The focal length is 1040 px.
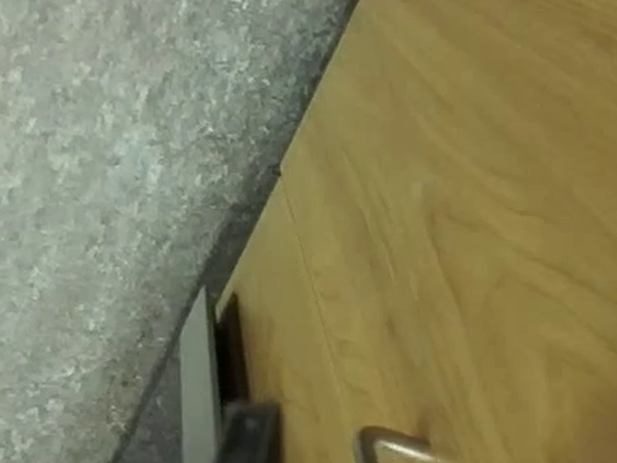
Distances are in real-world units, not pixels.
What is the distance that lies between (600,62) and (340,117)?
0.328m

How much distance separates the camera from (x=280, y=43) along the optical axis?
2.946ft

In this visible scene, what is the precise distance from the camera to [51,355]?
0.984 m

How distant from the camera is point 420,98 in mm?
553

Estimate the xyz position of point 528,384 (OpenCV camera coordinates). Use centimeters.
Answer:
(7.2, 5.0, 33.1)

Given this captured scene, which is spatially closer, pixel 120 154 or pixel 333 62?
pixel 333 62

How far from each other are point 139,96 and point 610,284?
2.138 feet

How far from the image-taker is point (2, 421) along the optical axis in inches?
39.60

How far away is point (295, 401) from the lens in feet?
1.815

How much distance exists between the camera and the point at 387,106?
1.977 ft

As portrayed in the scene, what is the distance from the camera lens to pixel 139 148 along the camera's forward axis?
92.0 centimetres

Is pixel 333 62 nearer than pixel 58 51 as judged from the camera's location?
Yes

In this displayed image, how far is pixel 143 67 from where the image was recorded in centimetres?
89.4

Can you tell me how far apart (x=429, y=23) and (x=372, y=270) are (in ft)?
0.512

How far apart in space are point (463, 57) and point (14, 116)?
504 millimetres

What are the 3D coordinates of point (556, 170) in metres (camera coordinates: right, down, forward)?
(0.090, -0.022, 0.374)

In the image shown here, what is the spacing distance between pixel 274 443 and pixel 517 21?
0.357 meters

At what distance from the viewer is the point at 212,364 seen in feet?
2.197

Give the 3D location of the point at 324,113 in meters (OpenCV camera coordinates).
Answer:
(0.012, -0.083, 0.747)

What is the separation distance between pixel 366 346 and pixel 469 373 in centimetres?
11.3
